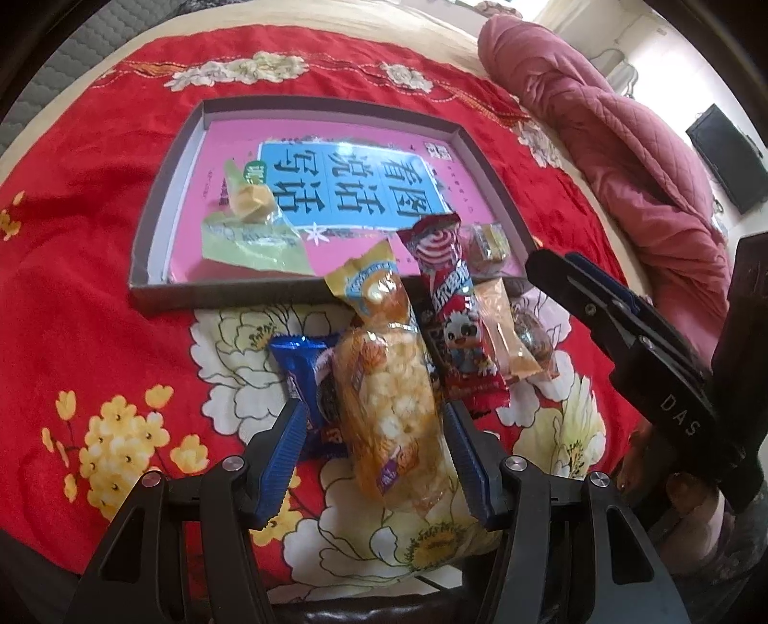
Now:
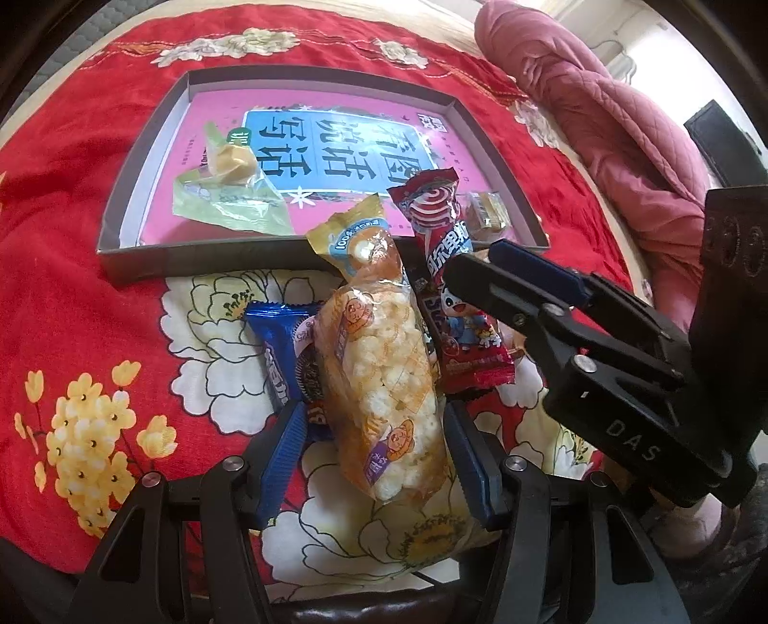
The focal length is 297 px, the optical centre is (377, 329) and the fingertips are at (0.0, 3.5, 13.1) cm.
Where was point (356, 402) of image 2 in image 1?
[370, 426]
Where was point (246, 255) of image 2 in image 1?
[269, 291]
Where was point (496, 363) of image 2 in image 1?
[493, 389]
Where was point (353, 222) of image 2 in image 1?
[366, 266]
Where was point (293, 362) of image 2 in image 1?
[314, 389]
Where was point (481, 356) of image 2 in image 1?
[480, 383]
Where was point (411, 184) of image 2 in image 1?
[417, 226]
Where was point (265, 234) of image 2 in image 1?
[286, 273]
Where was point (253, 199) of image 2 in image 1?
[272, 237]
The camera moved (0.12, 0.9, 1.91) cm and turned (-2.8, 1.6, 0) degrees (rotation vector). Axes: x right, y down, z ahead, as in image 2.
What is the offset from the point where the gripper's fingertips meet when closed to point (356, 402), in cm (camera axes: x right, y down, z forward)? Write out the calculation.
In image 1: (370, 426)
Lens distortion: small
Corrected for the turn = (370, 426) rotated by (2.8, -1.6, 0) degrees = (362, 410)
Parallax in y = 410 - 402 = 8 px, too small to triangulate
Estimated depth ~ 9.7 cm
Right of the camera = (x - centre x) * depth / focal length = (356 - 377) * 9.7 / 297 = -0.7 cm
Down from the camera = (y - centre y) * depth / focal length = (402 - 329) * 9.7 / 297 = 2.4 cm
From the fingertips = (right, down, depth) - fingertips = (-0.7, 2.4, 9.7) - (0.0, 3.5, 13.1) = (-0.7, -1.1, -3.4) cm
Would the fingertips close on that exact spot? no
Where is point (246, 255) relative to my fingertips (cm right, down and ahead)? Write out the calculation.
In image 1: (269, 291)
Lens distortion: too large to triangulate
Estimated depth ~ 13.3 cm
Right of the camera ~ -6.4 cm
Down from the camera ~ -3.6 cm
From the fingertips = (right, down, depth) - fingertips = (-6.4, -3.6, 13.3) - (0.0, 3.5, 13.1) = (-6.4, -7.1, 0.2) cm
Would the fingertips close on that exact spot? no
